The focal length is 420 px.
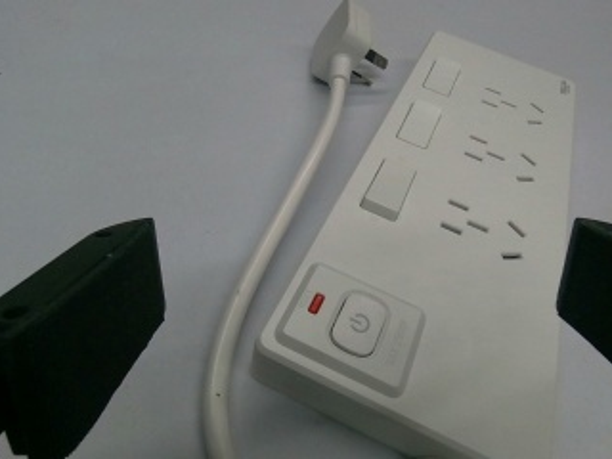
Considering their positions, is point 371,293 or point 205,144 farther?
point 205,144

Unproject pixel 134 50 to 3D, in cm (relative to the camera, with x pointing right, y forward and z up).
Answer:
(-9.2, 22.9, 9.6)

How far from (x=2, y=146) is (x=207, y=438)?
0.15m

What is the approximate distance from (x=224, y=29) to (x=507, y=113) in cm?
17.0

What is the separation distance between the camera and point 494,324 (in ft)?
0.42

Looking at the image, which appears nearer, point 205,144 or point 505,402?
point 505,402

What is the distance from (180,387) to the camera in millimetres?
131

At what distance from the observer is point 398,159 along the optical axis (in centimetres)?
16.6

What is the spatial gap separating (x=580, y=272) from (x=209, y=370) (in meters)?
0.10

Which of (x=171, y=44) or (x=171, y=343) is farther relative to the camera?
(x=171, y=44)

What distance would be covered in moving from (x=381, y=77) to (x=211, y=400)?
0.20 meters

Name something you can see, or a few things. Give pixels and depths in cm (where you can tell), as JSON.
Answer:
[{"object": "small red light", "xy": [314, 305], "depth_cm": 12.2}, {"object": "round power button", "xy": [354, 322], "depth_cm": 11.9}, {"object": "white cable", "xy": [282, 230]}]

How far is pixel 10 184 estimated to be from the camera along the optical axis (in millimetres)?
168

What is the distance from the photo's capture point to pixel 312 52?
250 mm

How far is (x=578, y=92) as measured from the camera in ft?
0.86

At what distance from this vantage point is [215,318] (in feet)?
0.48

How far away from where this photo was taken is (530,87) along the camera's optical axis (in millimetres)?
212

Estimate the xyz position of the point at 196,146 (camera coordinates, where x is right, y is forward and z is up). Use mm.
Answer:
(-50, 192, 38)
